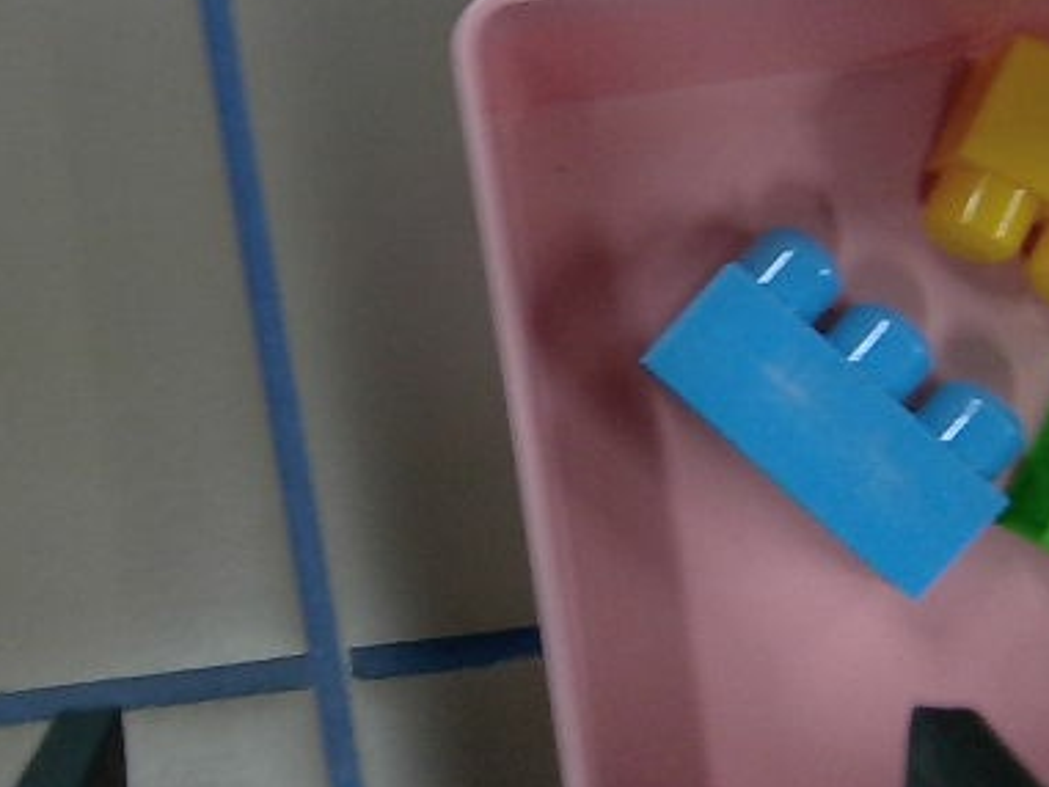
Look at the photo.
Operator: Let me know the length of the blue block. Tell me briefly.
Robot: I'd say 9.6 centimeters.
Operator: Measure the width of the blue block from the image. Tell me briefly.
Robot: About 5.5 centimeters.
